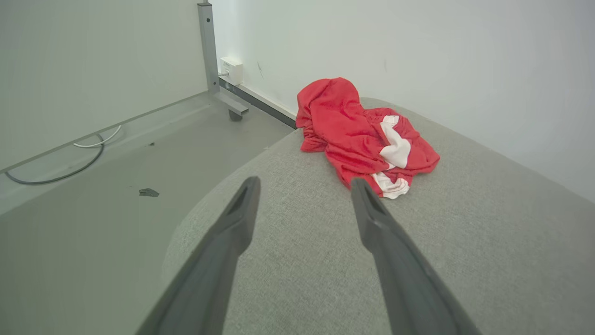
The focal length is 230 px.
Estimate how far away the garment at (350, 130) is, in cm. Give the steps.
Actual size ≈ 20.4 cm
Opposite edges: (301, 90), (411, 181)
Size in pixels = √((411 - 301)² + (181 - 90)²) = 143 px
Depth = focal length × actual size / size in pixels = 230 × 20.4 / 143 = 32.8 cm
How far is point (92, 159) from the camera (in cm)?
67.2
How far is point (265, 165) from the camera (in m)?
0.307
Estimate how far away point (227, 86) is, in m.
0.964
